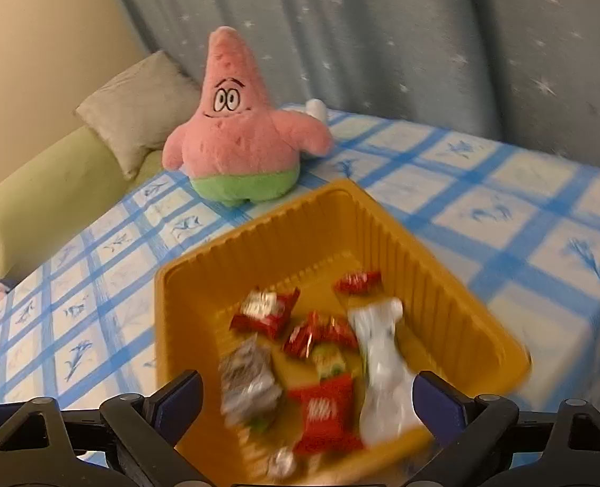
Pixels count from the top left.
[request] Of the surface at (46, 354) and the surface at (111, 196), is the latter farther from the camera? Reply YES or NO.
[reply] YES.
[request] Tell me the distance from the camera to the surface at (594, 294).
[reply] Roughly 25.9 centimetres.
[request] Distance from camera to the surface at (188, 38): does it exceed 69 centimetres? Reply YES or NO.
[reply] YES.
